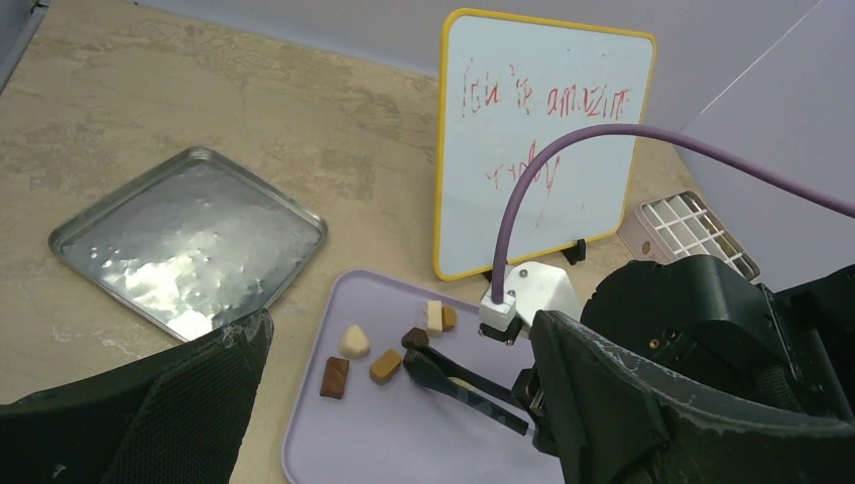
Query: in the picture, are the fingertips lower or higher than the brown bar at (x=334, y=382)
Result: higher
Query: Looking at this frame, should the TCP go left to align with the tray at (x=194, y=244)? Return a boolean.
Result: true
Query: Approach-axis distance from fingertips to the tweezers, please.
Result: roughly 10.8 centimetres
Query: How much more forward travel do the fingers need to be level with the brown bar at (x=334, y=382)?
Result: roughly 9.2 centimetres
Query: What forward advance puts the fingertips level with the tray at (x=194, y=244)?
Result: roughly 20.8 centimetres
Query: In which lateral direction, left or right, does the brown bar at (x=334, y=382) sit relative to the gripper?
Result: left
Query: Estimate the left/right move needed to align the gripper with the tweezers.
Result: right 0.3 centimetres
